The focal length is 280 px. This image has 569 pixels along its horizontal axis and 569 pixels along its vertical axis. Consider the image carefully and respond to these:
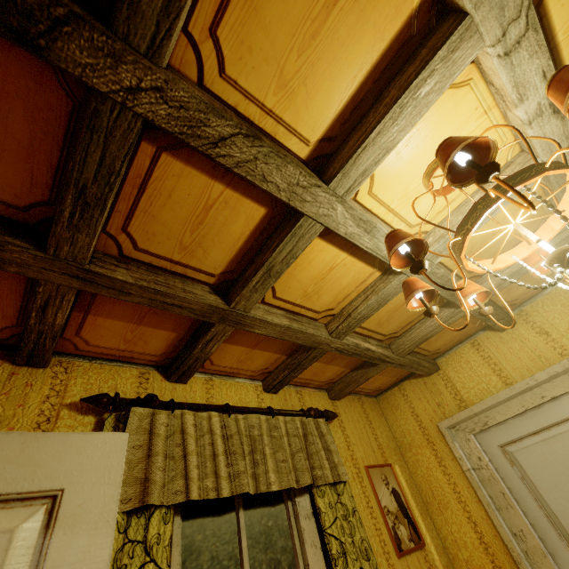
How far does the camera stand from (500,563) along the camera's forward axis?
2.30m

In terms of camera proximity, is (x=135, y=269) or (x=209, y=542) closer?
(x=135, y=269)

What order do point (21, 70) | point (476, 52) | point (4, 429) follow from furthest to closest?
point (4, 429) → point (476, 52) → point (21, 70)

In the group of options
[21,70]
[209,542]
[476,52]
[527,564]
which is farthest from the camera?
[527,564]

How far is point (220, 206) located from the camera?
1315mm

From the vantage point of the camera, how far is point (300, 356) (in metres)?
2.29

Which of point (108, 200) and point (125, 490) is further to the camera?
point (125, 490)

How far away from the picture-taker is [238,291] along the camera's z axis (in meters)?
1.59

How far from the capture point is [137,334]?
1.80 m

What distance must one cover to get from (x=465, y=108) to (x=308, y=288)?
119 cm

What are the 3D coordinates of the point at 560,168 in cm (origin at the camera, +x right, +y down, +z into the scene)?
(92, -39, 95)

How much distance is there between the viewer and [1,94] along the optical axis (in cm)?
89

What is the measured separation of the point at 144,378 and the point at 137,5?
1.93m

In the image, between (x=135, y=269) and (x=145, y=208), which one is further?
(x=135, y=269)

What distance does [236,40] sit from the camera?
923 mm

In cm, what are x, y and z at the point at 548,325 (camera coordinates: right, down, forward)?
(233, 36, 251)

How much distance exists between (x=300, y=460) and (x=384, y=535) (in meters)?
1.04

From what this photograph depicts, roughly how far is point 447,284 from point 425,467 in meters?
2.13

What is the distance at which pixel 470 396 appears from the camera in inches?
110

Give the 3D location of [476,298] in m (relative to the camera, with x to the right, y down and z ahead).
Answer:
(0.98, 0.07, 1.45)

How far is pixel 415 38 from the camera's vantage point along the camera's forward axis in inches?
40.5

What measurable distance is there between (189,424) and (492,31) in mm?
2296

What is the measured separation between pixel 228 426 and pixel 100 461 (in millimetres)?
1179
